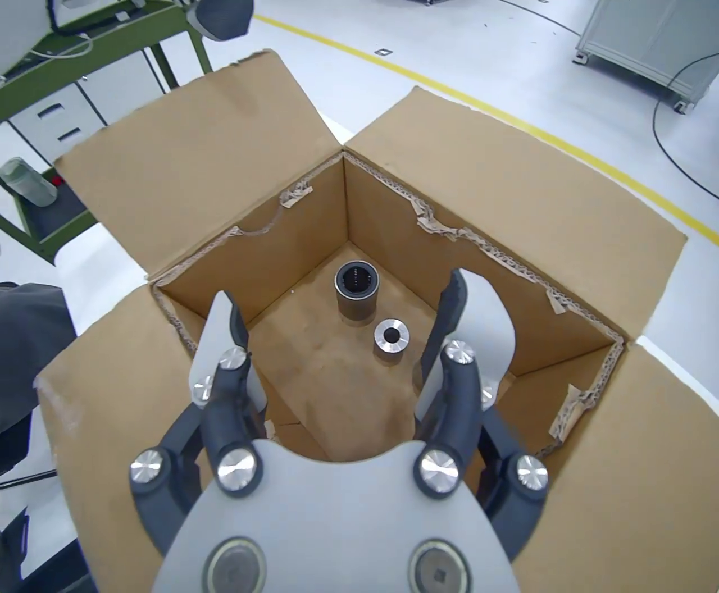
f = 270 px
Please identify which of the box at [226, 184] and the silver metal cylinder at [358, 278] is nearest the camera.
The box is the nearer one.
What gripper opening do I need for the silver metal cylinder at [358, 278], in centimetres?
I'd estimate 4.6 centimetres.
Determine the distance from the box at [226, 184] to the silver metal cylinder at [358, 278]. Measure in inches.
Approximately 6.7 inches.
